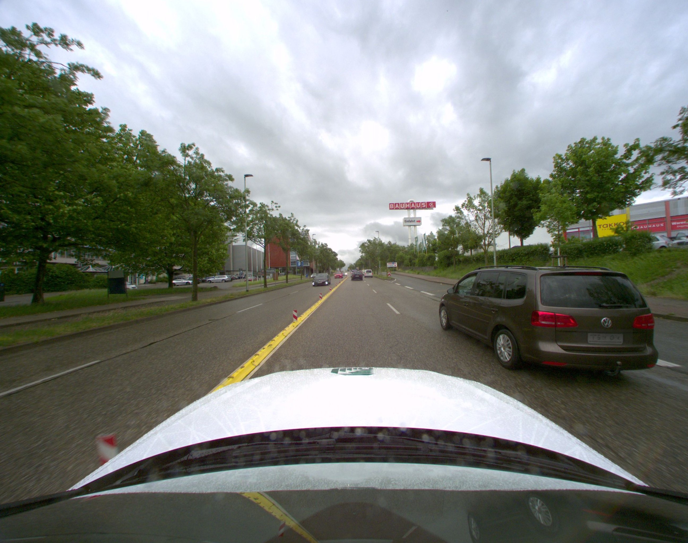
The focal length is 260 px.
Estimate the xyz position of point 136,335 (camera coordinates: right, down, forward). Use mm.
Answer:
(-6166, 1865, 7465)

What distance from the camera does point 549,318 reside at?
3180 millimetres

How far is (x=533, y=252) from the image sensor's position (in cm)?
2243

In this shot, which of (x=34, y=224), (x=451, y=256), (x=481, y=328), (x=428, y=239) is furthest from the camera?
(x=428, y=239)

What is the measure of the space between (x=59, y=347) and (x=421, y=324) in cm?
942

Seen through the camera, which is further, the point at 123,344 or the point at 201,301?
the point at 201,301

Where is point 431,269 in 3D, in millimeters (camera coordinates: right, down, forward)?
(15367, -87, 48101)

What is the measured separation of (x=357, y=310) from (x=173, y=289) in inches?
1015

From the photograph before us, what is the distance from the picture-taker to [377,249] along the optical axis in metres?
53.1

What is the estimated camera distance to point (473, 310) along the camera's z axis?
201 inches

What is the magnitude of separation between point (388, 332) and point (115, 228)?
18.4 metres

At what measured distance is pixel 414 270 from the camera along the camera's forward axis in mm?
60378

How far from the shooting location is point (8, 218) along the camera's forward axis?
12811mm

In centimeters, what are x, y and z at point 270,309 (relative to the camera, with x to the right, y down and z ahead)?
(-343, 171, 1124)

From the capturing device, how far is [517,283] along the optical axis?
3.89 meters

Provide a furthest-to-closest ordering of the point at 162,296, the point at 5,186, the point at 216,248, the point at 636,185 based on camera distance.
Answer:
the point at 216,248, the point at 162,296, the point at 636,185, the point at 5,186

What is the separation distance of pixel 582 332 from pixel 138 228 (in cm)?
2317

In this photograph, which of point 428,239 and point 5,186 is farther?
point 428,239

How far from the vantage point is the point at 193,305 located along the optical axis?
13.7 meters

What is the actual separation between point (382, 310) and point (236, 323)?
17.1 ft

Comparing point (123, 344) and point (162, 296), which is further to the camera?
point (162, 296)

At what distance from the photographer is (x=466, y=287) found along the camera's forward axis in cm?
555

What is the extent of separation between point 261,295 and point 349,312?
13.2 meters
